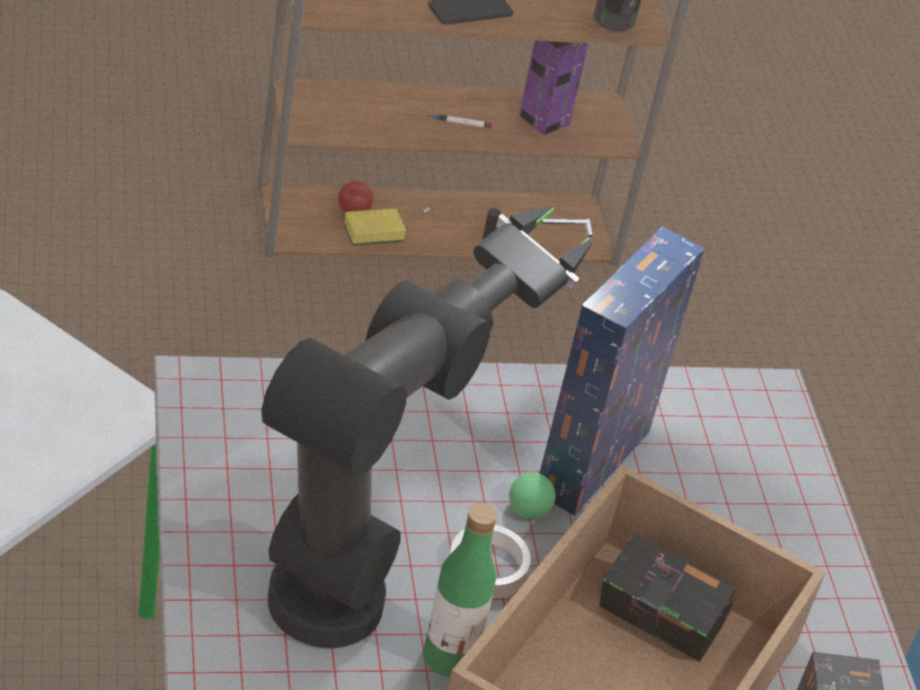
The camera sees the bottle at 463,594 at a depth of 7.1 feet.
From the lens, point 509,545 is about 7.8 feet away.
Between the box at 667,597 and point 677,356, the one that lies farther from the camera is point 677,356.
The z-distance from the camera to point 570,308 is 13.5 feet.
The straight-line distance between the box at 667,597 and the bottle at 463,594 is 0.9 feet.
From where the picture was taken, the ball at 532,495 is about 7.9 feet away.
